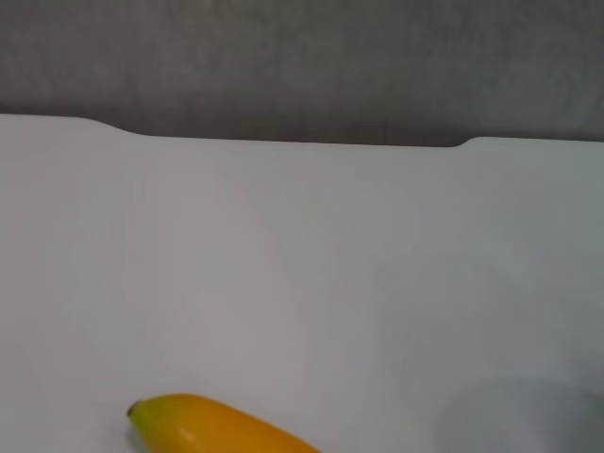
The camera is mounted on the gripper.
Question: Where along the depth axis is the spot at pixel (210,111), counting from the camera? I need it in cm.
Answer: 52.8 cm

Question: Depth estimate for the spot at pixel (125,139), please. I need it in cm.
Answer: 48.4 cm

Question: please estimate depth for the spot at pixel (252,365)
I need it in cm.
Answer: 32.8 cm

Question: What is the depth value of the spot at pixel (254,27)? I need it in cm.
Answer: 47.7 cm

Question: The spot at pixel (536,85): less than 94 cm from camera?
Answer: Yes

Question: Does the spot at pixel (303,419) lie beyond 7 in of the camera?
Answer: Yes

